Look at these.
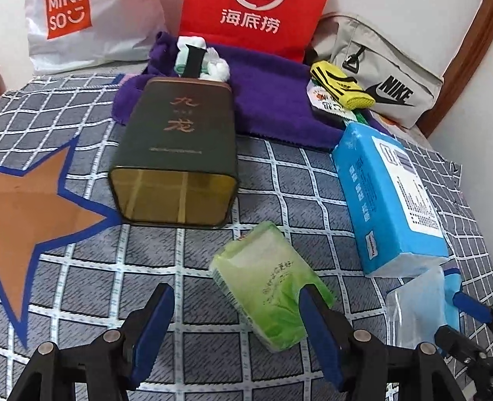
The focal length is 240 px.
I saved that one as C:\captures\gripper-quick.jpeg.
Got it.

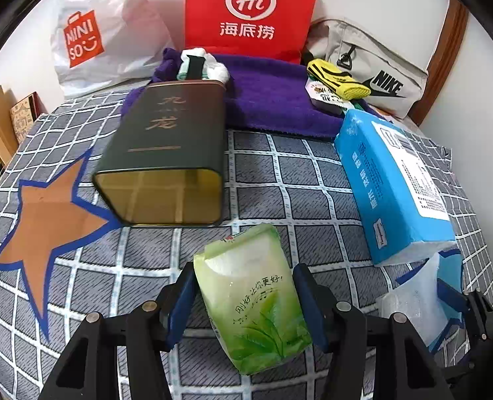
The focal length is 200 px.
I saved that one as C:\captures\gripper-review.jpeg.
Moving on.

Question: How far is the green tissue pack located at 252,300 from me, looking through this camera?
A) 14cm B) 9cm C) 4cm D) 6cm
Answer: B) 9cm

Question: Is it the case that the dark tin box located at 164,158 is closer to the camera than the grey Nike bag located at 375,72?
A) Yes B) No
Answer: A) Yes

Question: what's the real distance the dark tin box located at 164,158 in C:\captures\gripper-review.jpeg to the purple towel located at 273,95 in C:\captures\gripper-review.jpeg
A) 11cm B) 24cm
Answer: B) 24cm

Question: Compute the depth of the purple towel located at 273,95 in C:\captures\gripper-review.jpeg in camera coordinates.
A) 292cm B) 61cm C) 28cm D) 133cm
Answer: C) 28cm

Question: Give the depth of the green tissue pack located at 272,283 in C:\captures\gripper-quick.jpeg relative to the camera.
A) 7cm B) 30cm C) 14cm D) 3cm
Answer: C) 14cm

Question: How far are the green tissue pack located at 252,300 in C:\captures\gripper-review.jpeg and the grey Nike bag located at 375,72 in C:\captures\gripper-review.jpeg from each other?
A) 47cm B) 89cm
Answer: A) 47cm

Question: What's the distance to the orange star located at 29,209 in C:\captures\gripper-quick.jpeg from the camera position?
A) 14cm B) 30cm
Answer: A) 14cm

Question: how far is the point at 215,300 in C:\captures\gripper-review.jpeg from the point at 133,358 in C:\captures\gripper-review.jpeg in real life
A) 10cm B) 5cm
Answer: B) 5cm

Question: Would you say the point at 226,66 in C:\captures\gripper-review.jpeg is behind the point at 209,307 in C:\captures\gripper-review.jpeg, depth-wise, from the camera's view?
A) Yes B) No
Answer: A) Yes

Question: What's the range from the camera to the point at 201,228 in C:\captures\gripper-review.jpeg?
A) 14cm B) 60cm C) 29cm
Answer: A) 14cm

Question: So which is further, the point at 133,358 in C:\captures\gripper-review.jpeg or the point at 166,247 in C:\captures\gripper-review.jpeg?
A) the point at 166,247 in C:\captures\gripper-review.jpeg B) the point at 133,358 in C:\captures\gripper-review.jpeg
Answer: A) the point at 166,247 in C:\captures\gripper-review.jpeg

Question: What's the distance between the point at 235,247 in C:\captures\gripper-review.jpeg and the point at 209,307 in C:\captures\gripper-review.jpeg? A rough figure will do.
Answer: 3cm

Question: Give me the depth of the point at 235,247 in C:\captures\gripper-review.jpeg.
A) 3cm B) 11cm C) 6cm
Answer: B) 11cm

